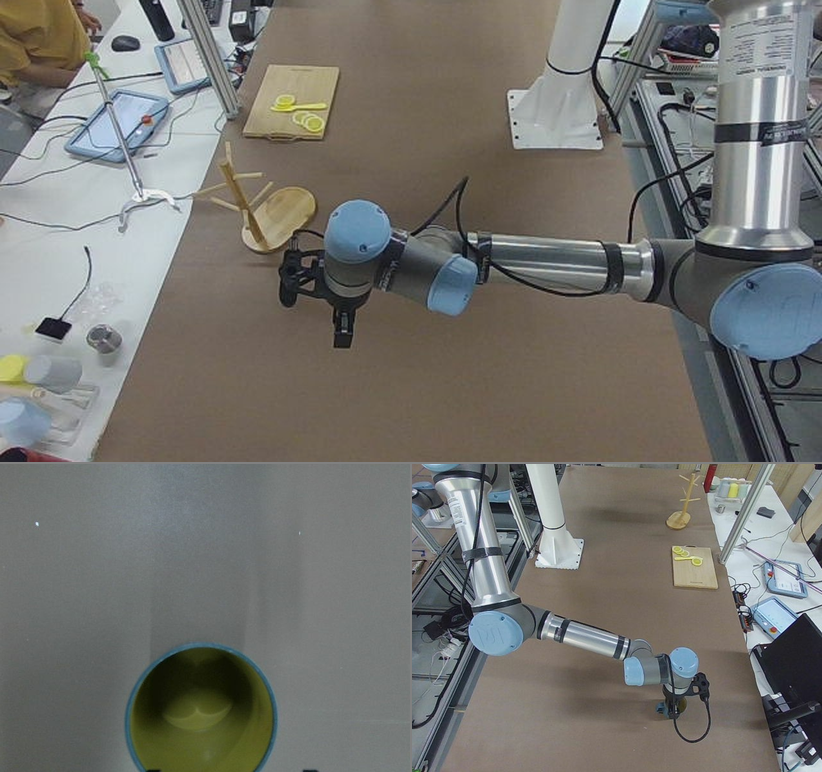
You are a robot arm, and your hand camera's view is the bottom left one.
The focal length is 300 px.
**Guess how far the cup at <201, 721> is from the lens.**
253 millimeters.

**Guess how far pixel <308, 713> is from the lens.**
262 millimeters.

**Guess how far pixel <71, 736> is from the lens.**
245 millimeters.

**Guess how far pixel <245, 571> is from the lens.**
261 millimeters.

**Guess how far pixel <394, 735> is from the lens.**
268 millimeters.

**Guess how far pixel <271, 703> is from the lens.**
164 millimeters.

